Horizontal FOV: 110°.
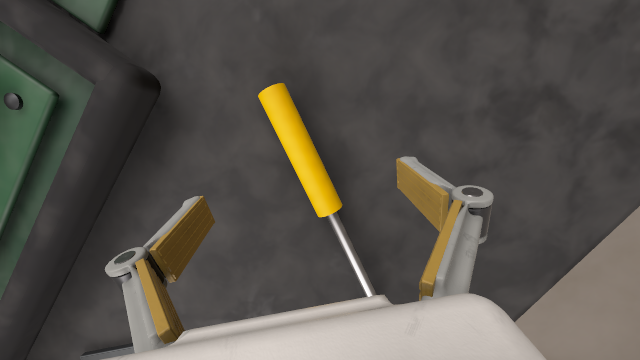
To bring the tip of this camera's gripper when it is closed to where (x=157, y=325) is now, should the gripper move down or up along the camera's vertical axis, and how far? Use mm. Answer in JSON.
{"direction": "down", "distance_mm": 40}

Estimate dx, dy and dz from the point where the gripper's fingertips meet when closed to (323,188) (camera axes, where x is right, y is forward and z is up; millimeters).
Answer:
(16, 43, 0)

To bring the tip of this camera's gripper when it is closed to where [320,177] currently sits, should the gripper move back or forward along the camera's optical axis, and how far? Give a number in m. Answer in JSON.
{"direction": "forward", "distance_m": 0.042}

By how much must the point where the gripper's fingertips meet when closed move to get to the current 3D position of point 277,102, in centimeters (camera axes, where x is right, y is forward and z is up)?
(-2.5, 3.0, 7.8)

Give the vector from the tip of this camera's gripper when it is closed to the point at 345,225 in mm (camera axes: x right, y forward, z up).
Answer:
(41, 77, -42)

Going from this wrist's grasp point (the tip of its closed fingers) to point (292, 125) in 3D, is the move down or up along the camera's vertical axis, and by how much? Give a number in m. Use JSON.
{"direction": "up", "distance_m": 0.058}

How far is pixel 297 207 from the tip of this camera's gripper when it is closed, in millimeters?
80

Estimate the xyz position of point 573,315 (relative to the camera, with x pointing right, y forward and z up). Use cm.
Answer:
(114.9, 101.9, -61.4)

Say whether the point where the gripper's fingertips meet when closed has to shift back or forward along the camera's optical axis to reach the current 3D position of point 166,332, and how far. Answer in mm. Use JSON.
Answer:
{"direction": "back", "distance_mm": 99}

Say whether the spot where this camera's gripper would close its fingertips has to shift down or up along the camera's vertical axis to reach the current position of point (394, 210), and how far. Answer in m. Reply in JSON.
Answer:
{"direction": "down", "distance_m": 0.025}

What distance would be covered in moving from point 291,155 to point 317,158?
0.025 meters

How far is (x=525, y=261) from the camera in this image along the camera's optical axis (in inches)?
9.58

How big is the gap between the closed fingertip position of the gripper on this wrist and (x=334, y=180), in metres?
0.074

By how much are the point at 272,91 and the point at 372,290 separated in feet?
0.735

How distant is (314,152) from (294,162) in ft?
0.070

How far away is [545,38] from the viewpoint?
204 millimetres

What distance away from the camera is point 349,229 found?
9.80 inches

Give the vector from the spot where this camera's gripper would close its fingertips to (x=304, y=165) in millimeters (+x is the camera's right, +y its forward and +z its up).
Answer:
(-1, 39, 22)

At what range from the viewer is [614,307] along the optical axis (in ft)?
3.280

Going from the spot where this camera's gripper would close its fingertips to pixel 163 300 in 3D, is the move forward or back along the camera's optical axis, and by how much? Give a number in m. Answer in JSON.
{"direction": "back", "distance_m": 0.086}
